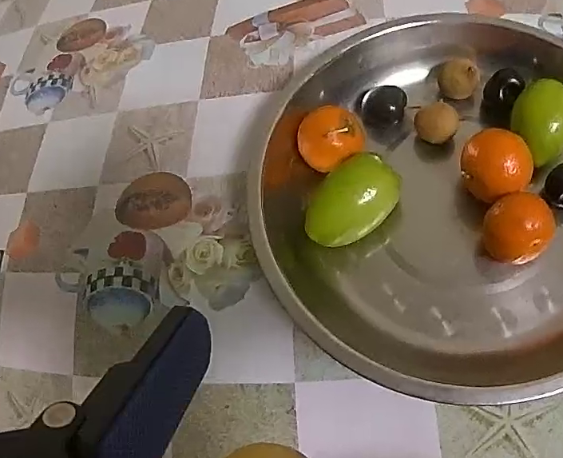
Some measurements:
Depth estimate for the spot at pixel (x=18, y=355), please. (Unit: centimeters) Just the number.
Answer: 27.0
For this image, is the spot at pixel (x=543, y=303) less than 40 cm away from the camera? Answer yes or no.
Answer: yes
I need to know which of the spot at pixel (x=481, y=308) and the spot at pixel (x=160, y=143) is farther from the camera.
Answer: spot at pixel (x=160, y=143)
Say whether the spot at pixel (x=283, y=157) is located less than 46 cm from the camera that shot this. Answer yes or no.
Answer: yes
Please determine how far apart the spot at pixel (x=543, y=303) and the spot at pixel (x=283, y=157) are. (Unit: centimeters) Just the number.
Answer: 15.8
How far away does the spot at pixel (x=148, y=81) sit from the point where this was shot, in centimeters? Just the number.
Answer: 34.1
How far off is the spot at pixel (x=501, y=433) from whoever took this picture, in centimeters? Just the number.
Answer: 20.0
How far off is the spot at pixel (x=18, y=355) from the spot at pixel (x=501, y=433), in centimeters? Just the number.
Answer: 27.6
